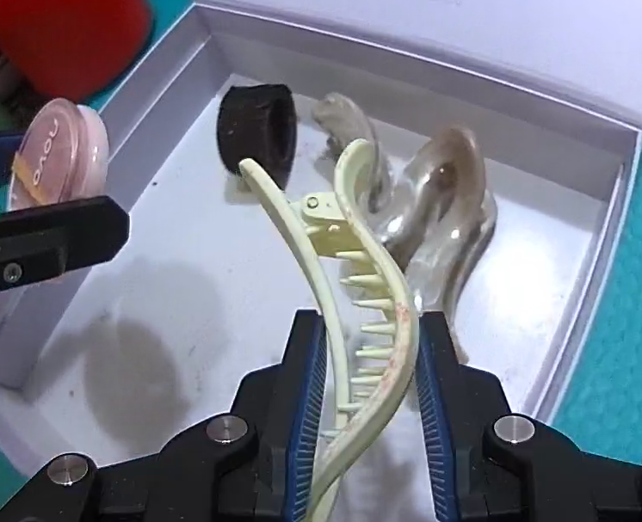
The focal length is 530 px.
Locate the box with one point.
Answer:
(589, 272)

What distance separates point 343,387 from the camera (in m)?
0.11

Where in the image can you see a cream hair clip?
(356,289)

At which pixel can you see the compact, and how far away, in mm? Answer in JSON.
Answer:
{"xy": [59, 160], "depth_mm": 136}

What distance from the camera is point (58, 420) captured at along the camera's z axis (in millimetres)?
233

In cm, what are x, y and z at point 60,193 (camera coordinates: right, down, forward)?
(-7.2, -1.6, 13.3)

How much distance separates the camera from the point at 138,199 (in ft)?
0.89

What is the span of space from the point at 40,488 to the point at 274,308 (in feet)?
0.54

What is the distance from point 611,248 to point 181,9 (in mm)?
309

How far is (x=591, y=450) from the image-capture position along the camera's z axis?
0.576 ft

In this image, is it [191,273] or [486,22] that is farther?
[191,273]

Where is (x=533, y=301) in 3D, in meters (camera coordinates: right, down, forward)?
(0.084, 0.018, 0.201)

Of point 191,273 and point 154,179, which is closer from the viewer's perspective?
point 191,273

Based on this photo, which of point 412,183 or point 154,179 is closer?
point 412,183

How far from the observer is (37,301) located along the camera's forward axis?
0.779ft

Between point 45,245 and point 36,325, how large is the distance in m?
0.15

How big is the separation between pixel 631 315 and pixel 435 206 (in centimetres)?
9.5

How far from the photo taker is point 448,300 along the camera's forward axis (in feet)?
0.63

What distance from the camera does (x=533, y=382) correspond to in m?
0.19

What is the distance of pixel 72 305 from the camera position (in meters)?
0.26
